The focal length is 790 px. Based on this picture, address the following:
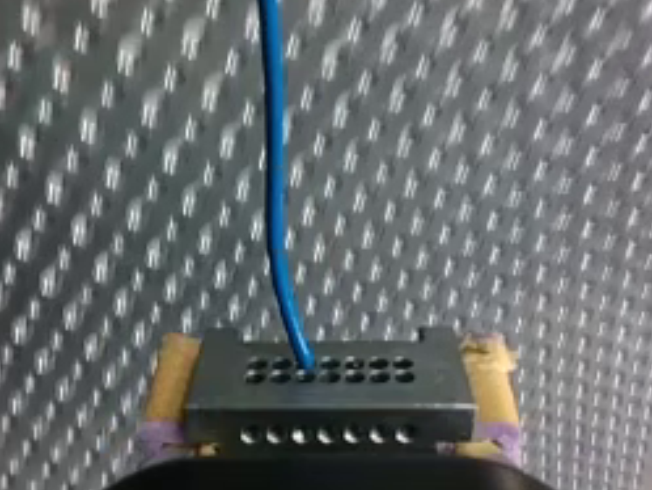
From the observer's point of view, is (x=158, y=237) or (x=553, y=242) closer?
(x=158, y=237)

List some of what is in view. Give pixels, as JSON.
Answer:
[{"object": "blue cable", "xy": [273, 111]}]

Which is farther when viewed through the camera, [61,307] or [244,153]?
[61,307]

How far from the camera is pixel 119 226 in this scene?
0.913ft

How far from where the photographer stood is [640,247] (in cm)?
34.2

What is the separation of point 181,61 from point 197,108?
1.7 cm

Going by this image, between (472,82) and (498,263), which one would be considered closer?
(472,82)

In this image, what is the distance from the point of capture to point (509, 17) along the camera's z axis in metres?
0.255

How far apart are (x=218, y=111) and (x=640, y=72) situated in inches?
5.87

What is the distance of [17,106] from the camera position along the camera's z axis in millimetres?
241

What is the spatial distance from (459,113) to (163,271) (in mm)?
123

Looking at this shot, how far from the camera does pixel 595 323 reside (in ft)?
1.219

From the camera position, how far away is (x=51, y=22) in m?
0.226

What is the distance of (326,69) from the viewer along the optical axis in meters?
0.254

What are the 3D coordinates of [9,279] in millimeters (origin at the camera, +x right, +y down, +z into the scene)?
(-114, 12, 283)

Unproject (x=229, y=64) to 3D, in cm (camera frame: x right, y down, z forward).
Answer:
(-3.0, -5.6, 24.6)

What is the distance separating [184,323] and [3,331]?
6.8 cm

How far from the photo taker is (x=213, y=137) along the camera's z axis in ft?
0.860
